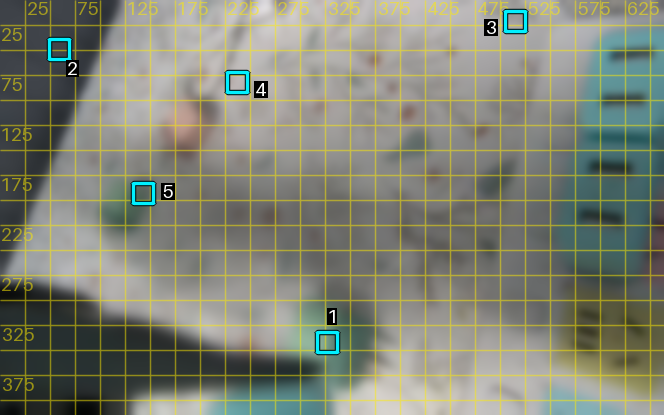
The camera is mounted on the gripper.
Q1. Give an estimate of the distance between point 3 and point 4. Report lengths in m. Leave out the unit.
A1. 0.248

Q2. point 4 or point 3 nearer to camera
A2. point 3

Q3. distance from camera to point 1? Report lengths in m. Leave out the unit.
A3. 0.259

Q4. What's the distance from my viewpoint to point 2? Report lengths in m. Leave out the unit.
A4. 0.603

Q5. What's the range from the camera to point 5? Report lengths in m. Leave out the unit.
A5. 0.439

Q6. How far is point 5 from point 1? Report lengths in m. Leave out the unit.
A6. 0.285

